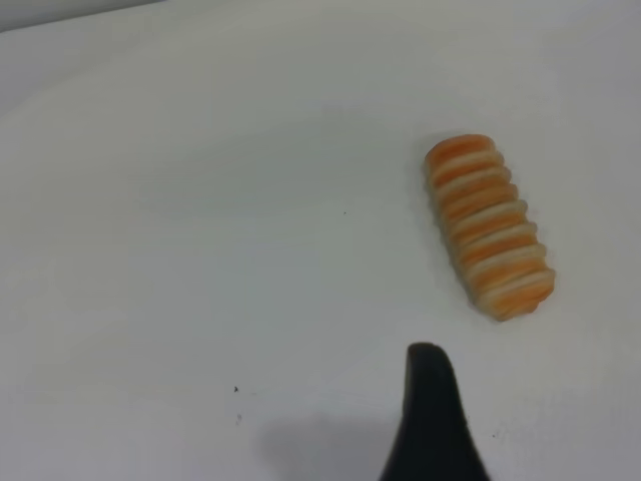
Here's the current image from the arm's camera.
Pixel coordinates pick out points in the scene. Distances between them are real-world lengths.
pixel (622, 132) / pixel (166, 415) distance	44 cm
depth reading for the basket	Can't see any basket
pixel (369, 30) camera distance	58 cm
